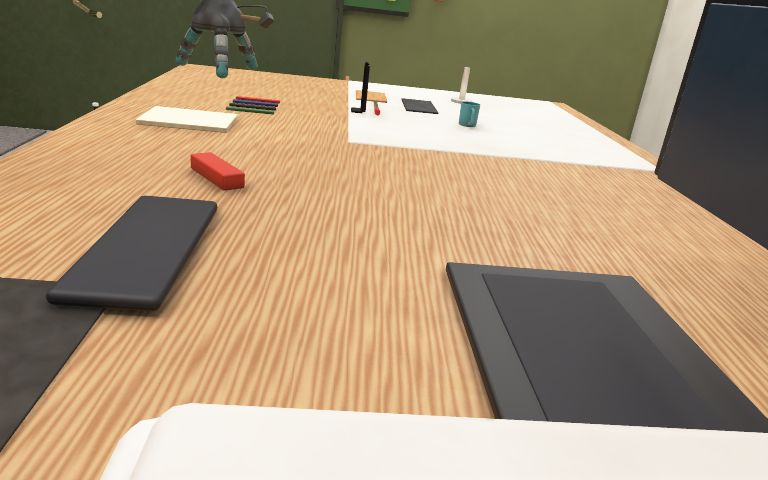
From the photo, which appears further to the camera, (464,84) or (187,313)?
(464,84)

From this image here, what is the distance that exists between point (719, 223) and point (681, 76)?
9.008 ft

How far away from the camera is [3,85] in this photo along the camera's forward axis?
12.733 feet

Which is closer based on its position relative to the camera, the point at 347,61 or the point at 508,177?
the point at 508,177

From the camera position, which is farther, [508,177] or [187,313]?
[508,177]

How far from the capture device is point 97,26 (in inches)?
148.40

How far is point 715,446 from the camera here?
32.6 cm

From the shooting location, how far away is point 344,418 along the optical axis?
314mm

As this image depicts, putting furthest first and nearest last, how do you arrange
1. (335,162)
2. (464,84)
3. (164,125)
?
(464,84) → (164,125) → (335,162)

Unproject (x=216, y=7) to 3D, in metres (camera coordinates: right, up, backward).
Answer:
(-0.315, 0.438, -1.120)

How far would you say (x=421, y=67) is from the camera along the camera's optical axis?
4.00 meters

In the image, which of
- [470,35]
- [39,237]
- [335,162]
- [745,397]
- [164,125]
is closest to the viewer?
[745,397]

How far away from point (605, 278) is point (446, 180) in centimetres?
55.2

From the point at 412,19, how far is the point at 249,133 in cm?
256.9

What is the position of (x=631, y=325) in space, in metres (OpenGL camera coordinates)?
(0.347, -0.120, -0.835)

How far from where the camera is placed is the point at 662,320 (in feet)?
2.84

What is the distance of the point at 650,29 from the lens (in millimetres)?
3983

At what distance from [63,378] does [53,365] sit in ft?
0.08

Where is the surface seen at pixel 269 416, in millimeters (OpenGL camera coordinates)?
(-59, -91, -308)

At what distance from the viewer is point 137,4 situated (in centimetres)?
373.1

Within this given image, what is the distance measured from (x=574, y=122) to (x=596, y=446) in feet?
7.15

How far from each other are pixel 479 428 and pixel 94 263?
67.4 cm

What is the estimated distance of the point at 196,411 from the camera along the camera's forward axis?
0.31 meters
